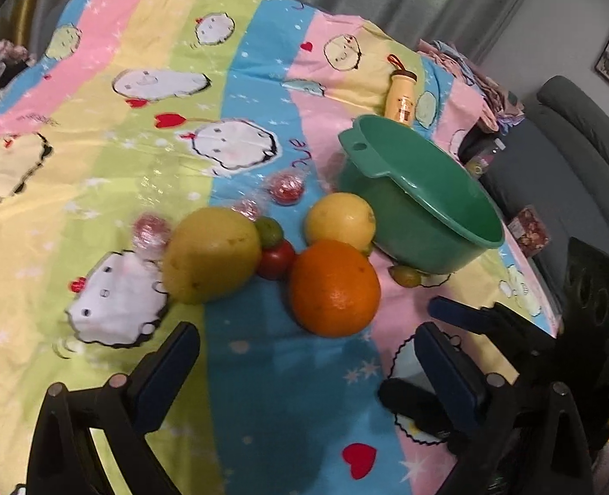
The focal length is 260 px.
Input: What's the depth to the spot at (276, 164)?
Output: 27.7 cm
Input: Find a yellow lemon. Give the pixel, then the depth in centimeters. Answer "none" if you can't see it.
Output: (340, 223), 18.9 cm
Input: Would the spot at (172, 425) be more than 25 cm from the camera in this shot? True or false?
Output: false
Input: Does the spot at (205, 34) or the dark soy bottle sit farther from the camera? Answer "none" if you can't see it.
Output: none
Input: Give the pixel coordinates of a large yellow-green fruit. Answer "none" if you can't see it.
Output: (211, 255)
